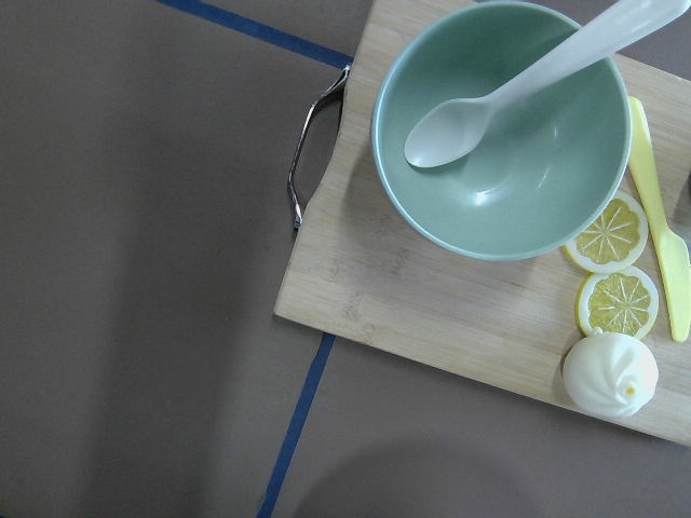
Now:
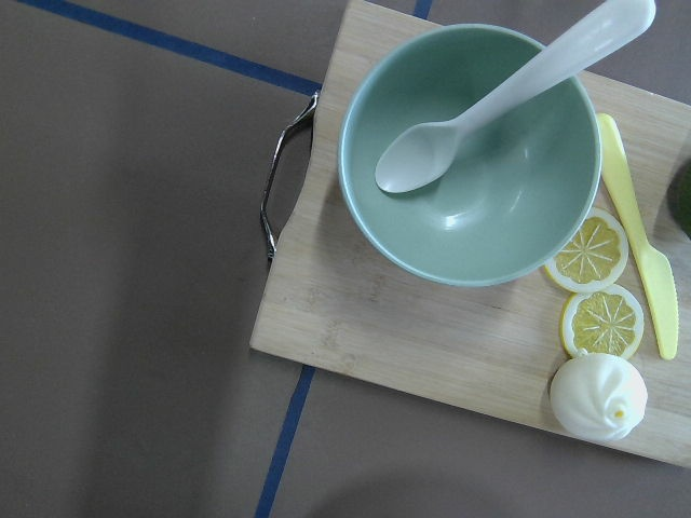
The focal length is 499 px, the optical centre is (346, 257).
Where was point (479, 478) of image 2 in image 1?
[490, 449]
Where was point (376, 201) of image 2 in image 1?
[404, 174]
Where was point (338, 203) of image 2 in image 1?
[365, 176]
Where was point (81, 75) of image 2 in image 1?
[115, 39]
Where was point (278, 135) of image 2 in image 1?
[308, 106]
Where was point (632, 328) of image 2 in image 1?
[646, 309]
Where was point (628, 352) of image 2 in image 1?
[642, 332]
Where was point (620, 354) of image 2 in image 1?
[633, 334]
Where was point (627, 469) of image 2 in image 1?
[633, 446]
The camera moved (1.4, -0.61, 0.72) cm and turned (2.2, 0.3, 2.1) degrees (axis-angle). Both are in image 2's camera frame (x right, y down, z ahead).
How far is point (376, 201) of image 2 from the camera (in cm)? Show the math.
Match in image 1: (404, 174)
Lens distortion: small
Corrected for the turn = (404, 174) rotated by (-2.2, -0.3, -2.1) degrees = (398, 192)
Parallax in x = 398 - 376 = 22 px
Pixels from centre = 398 - 346 = 52 px
Depth = (focal length × move right - pixels from centre × move ahead) / parallax = (499 × 1.4 - 52 × 0.72) / 22 = (698.6 - 37.44) / 22 = 661.16 / 22 = 30.1 cm
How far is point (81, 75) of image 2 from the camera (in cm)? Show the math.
Match in image 1: (115, 39)
Lens distortion: small
Corrected for the turn = (115, 39) rotated by (-2.2, -0.3, -2.1) degrees = (108, 69)
Parallax in x = 108 - 81 = 27 px
Pixels from centre = 108 - 346 = -238 px
Depth = (focal length × move right - pixels from centre × move ahead) / parallax = (499 × 1.4 - (-238) × 0.72) / 27 = (698.6 - (-171.36)) / 27 = 869.96 / 27 = 32.2 cm
